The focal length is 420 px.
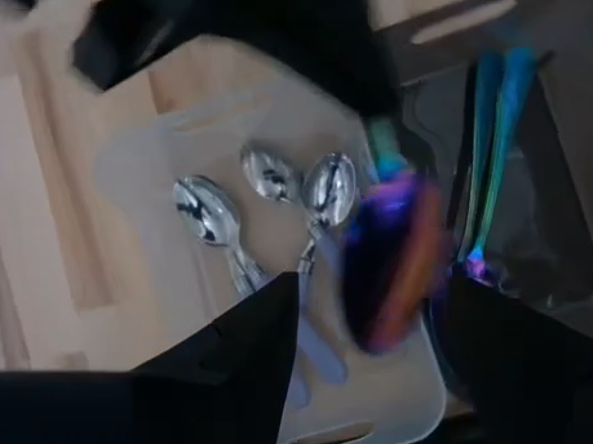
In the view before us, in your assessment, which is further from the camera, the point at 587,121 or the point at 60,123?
the point at 60,123

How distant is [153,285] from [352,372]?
0.148m

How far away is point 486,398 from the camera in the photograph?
0.263ft

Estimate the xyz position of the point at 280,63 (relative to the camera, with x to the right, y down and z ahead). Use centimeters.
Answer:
(-0.5, -5.8, 15.5)

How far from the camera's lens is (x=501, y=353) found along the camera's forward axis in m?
0.074

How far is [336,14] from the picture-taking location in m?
0.136

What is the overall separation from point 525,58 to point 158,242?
10.93 inches

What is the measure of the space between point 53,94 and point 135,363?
0.195 metres

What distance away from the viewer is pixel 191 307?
0.970 ft

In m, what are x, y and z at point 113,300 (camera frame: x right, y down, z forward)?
(-0.126, 0.054, 0.303)

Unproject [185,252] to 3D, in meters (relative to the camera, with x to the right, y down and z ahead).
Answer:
(-0.075, 0.021, 0.297)

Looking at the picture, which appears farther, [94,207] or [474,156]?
[94,207]

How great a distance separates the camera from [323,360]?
0.915 ft

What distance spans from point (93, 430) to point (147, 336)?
28.3 centimetres

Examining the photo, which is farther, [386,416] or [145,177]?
[145,177]

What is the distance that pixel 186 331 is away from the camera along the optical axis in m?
0.296

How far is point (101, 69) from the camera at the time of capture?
0.173m

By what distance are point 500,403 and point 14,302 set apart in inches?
13.18

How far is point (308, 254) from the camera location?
0.284 metres

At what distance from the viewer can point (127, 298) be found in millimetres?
302

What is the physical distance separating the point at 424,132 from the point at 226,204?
14.1cm
